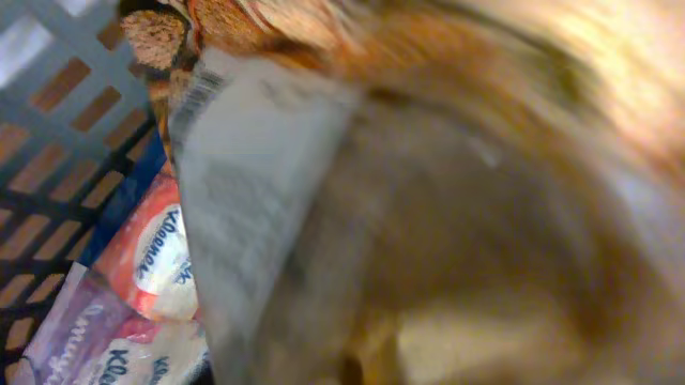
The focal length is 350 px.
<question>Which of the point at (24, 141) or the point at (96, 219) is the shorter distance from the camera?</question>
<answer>point at (24, 141)</answer>
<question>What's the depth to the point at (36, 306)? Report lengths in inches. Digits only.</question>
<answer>8.1</answer>
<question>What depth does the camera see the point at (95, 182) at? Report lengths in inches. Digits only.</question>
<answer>7.5</answer>
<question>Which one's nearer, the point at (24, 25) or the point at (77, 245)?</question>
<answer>point at (24, 25)</answer>
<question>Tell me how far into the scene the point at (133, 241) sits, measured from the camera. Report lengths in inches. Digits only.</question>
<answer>5.9</answer>
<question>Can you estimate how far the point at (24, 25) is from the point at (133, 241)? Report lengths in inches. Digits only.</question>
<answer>3.4</answer>
